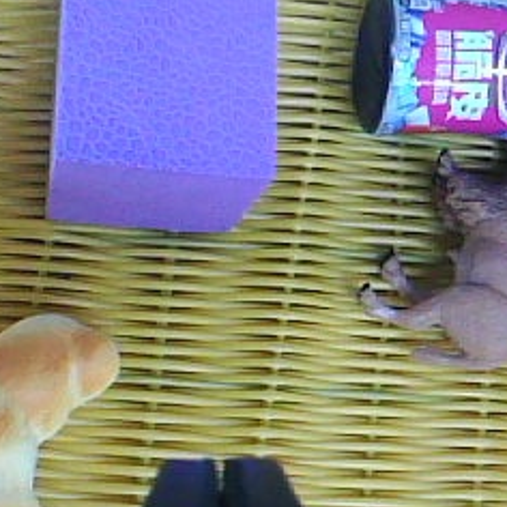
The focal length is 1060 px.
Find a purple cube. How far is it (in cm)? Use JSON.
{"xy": [166, 99], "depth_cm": 28.7}
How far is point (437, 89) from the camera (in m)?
0.326
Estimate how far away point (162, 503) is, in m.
0.100
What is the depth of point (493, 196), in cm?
33.0
